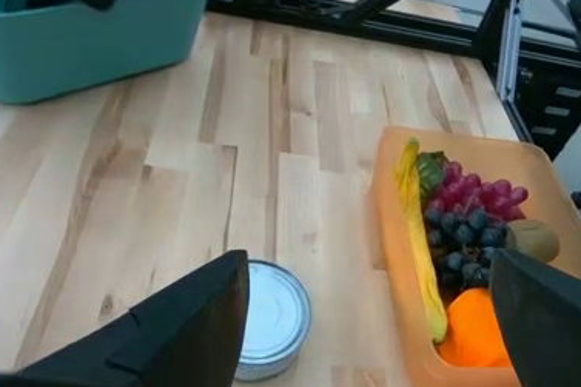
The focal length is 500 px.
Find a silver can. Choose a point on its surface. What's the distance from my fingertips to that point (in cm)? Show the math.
Where the fingertips would meet: pixel (373, 268), depth ≈ 11.0 cm
Silver can: pixel (264, 323), depth ≈ 35.8 cm
Ahead = object depth − fingertip depth = 35.8 − 11.0 = 24.8 cm
Right of the fingertips ≈ -5.6 cm
Down from the fingertips ≈ 8.3 cm
Distance = √(ahead² + right² + down²) = √(24.8² + (-5.6)² + 8.3²) = 26.7 cm
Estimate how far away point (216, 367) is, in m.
0.084
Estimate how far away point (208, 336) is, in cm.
7.9
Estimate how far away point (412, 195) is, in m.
0.457
